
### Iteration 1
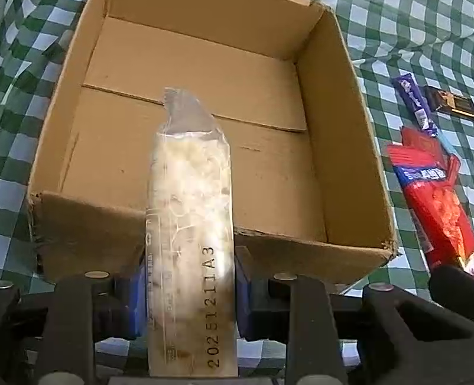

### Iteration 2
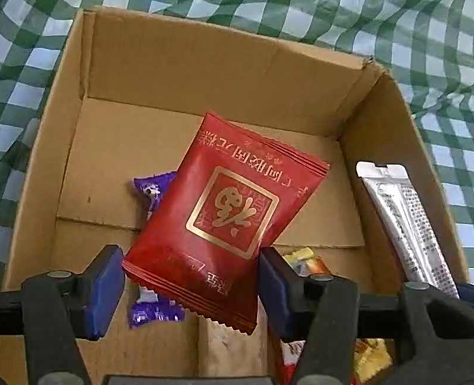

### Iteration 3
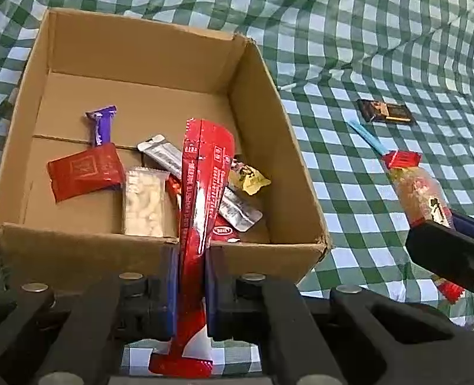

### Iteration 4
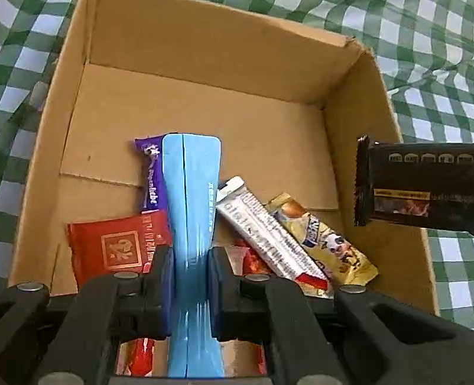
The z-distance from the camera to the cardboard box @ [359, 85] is 0.420 m.
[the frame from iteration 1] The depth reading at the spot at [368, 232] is 0.375 m.
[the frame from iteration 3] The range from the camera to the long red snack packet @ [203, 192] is 0.162 m.
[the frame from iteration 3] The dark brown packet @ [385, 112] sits 0.771 m from the camera.
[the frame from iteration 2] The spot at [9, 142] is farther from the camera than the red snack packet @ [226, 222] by 0.217 m.
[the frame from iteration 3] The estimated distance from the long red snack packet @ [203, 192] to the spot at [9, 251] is 0.213 m.
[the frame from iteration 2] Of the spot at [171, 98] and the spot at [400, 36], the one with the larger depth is the spot at [400, 36].
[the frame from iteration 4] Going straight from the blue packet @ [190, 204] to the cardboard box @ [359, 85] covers 0.314 m.
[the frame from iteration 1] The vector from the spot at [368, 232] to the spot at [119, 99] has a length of 0.286 m.
